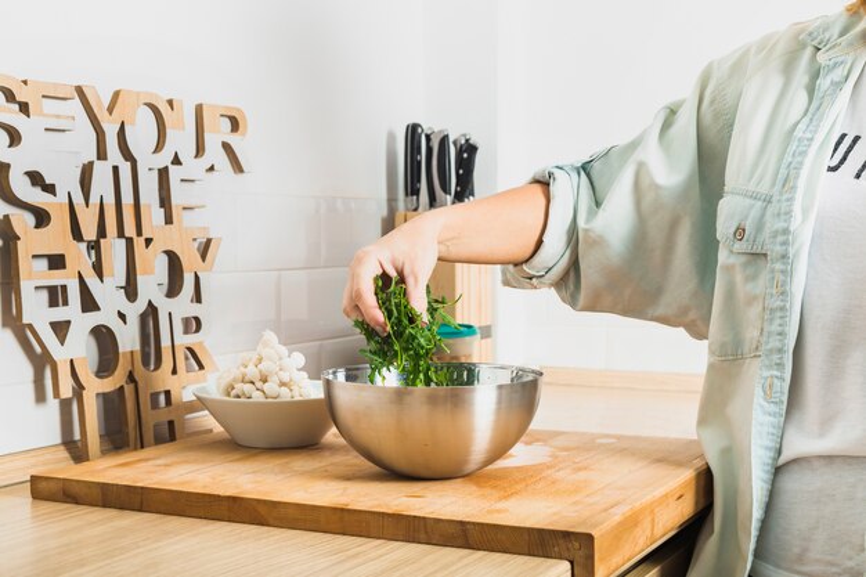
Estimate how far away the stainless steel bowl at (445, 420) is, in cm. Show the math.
Edges: (324, 398), (540, 398)
Actual size ≈ 23.2 cm
Size in the image = 540 − 324 = 216 px
Focal length ≈ 1110 px
Depth = focal length × actual size ÷ size in the image = 1110 × 23.2 ÷ 216 = 119.2 cm
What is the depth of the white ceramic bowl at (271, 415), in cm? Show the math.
Edges: (195, 398), (323, 393)
Actual size ≈ 16.0 cm
Size in the image = √((323 − 195)² + (398 − 393)²) = 128 px
Depth = focal length × actual size ÷ size in the image = 1110 × 16.0 ÷ 128 = 138.8 cm
